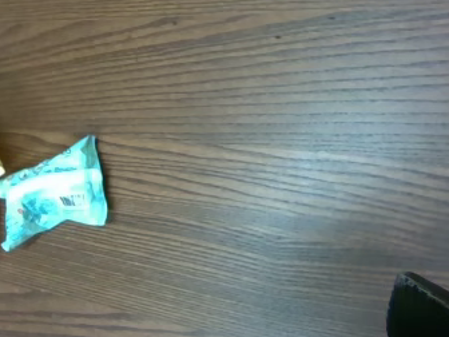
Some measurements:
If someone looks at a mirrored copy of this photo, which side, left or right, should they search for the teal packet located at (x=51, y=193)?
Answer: Right
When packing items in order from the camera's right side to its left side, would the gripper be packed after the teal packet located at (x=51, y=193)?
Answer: No
